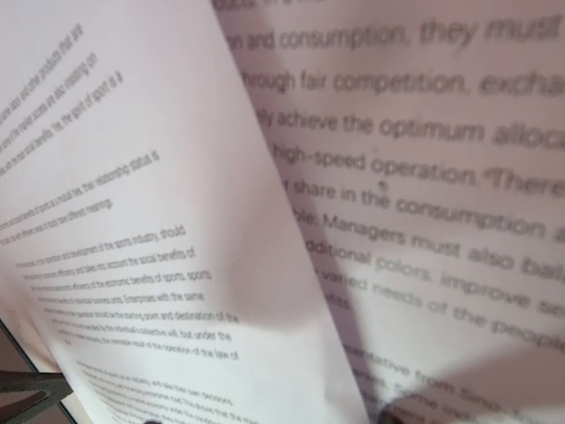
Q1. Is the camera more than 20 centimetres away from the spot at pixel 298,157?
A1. No.

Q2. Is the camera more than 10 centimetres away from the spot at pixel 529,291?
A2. No.

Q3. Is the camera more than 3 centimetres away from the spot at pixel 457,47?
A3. Yes.

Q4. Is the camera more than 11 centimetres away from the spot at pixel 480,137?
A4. No.

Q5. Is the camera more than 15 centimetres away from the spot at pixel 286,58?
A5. No.

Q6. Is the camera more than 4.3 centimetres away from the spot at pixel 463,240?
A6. Yes.

